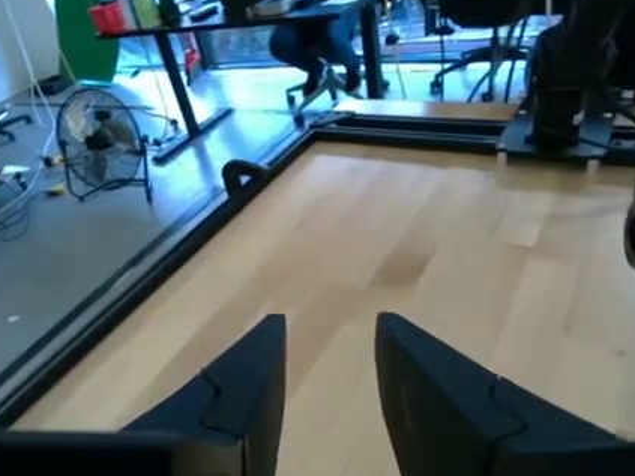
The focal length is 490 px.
Q: How far is pixel [135, 153] away from pixel [11, 45], in metres? Leave out the unit.
A: 2.61
Q: Tell me if pixel [228, 120] is beyond 2 metres from the camera.
A: Yep.
Q: Tell me how far into the scene pixel [116, 155] sits, measured from the camera. Report lengths in metres. Leave out the unit.
A: 2.76
